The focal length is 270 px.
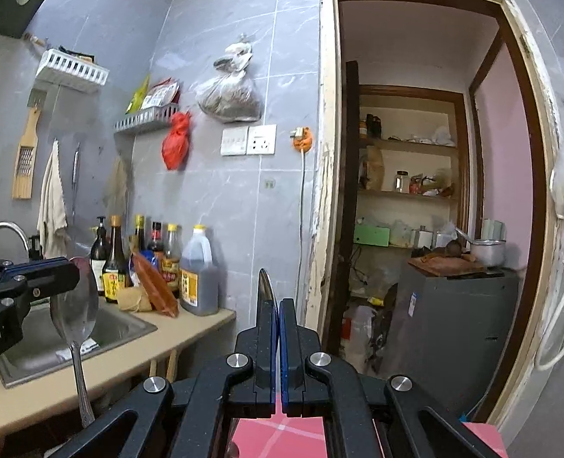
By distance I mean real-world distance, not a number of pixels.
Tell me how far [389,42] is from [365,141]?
87.6 cm

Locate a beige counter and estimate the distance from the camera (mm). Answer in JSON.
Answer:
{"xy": [130, 362], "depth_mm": 406}

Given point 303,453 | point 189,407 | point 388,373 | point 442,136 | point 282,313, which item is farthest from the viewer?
point 442,136

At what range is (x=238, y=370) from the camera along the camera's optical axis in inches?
2.81

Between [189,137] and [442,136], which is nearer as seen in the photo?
[189,137]

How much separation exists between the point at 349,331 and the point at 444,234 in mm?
914

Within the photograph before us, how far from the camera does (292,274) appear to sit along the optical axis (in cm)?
69.9

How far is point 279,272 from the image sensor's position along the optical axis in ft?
2.333

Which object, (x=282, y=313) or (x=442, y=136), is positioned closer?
(x=282, y=313)

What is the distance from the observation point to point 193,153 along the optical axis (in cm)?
80.2

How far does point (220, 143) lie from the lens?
765 millimetres

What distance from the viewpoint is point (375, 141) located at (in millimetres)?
1818

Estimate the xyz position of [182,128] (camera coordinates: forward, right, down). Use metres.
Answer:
(0.761, -0.314, -0.323)

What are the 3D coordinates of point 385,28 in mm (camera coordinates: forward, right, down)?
(1411, 771, -1468)

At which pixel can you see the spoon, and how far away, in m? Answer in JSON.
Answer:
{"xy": [73, 315], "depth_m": 0.125}

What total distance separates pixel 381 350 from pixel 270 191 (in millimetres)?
1314

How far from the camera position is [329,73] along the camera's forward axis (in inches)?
25.85

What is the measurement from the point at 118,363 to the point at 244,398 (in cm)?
48.9

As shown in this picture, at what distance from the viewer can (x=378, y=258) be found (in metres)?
1.812
